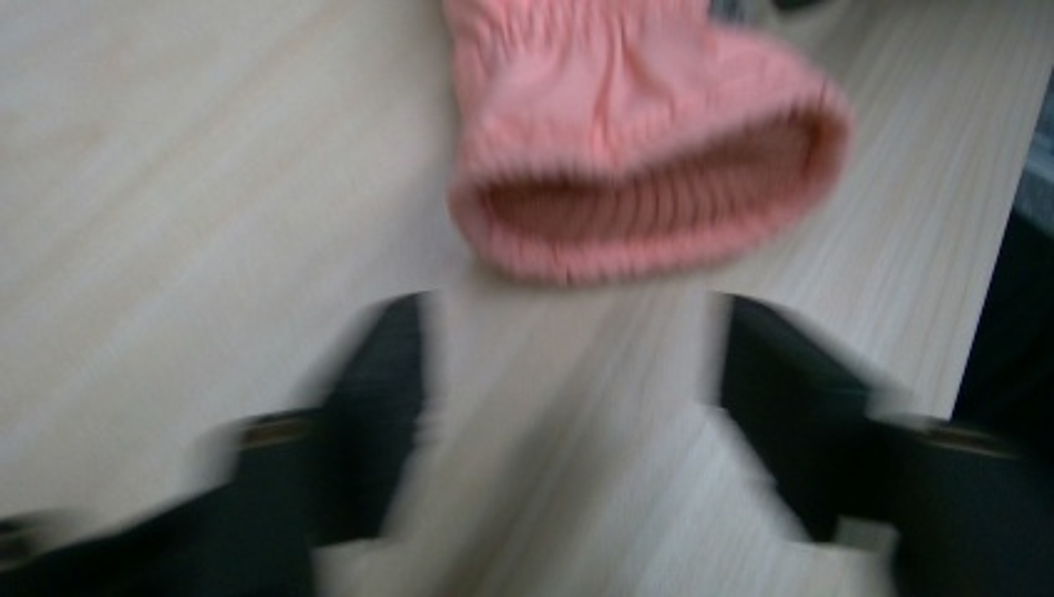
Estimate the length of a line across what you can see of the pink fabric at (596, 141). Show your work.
True span ≈ 9.8 cm
Opposite edges: (461, 141), (846, 141)
Apparent span = 846 - 461 = 385 px
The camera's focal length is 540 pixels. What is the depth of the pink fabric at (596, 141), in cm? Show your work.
Depth = focal length · true span / apparent span = 540 · 9.8 / 385 = 13.7 cm
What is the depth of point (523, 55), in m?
0.14
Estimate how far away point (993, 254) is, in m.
0.17
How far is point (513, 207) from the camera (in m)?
0.14
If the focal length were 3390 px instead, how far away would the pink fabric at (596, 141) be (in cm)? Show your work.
Depth = focal length · true span / apparent span = 3390 · 9.8 / 385 = 86.3 cm
